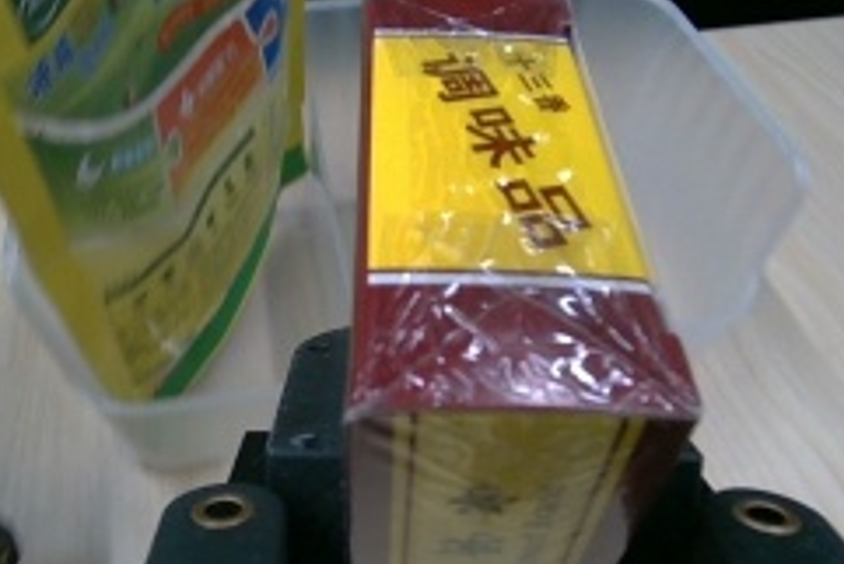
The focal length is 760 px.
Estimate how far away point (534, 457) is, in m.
0.057
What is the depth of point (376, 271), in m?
0.062
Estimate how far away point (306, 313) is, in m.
0.311
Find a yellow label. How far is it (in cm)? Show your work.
Location: (495, 183)
Endpoints: (372, 151), (610, 158)
Size in the image = √((610 − 372)² + (158 − 151)²) = 238 px
Physical size ≈ 2.2 cm
Distance = focal length × physical size ÷ size in the image = 760 × 2.2 ÷ 238 = 7.0 cm
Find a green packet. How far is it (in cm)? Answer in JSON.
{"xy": [99, 26], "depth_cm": 15.4}
